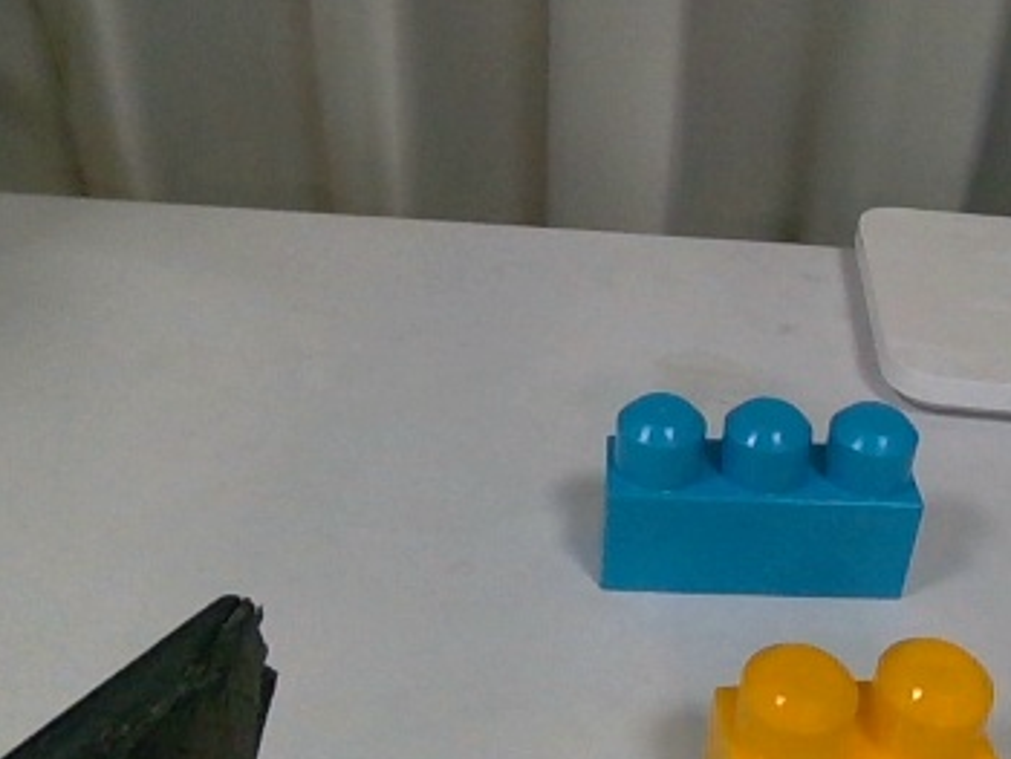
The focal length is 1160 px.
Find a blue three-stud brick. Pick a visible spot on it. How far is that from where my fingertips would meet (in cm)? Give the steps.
Where the fingertips would meet: pixel (740, 638), depth: about 10.2 cm
Blue three-stud brick: pixel (749, 512), depth: about 35.4 cm
Ahead = object depth - fingertip depth = 35.4 - 10.2 = 25.2 cm
Right of the fingertips: about 2.8 cm
Down from the fingertips: about 0.7 cm
Straight-line distance = sqrt(ahead^2 + right^2 + down^2) = sqrt(25.2^2 + 2.8^2 + 0.7^2) = 25.4 cm
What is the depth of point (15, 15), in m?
0.64
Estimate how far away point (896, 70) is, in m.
0.62
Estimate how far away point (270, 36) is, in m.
0.64
